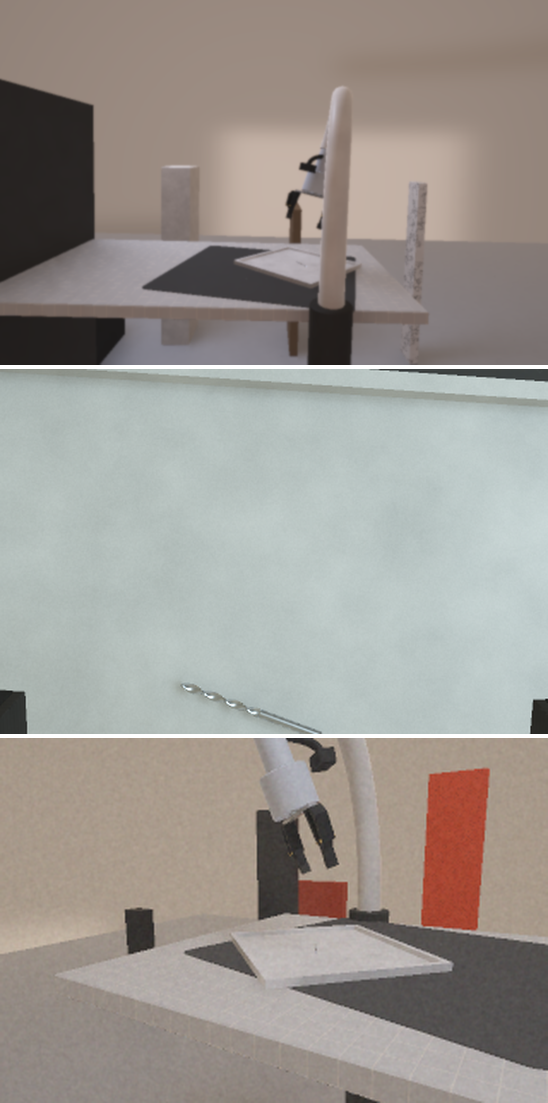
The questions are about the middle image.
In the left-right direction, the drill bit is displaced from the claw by 0.009 meters to the left.
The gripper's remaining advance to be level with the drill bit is 0.112 meters.
